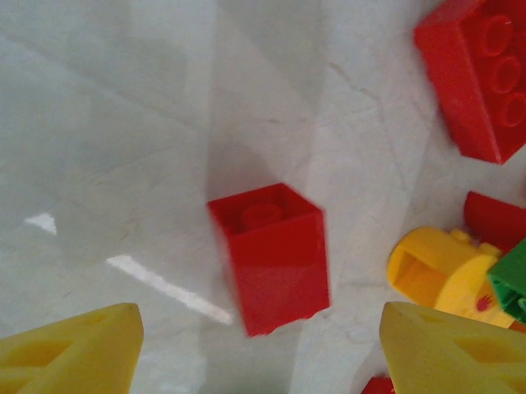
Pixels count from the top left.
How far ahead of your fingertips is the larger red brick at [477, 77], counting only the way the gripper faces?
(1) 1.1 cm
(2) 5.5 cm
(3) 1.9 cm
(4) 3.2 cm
2
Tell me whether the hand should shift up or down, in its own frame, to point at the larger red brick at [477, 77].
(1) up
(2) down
1
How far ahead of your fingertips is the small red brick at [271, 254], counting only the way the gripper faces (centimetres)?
1.2 cm.
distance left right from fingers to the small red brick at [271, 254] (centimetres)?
Right by 0.3 cm.
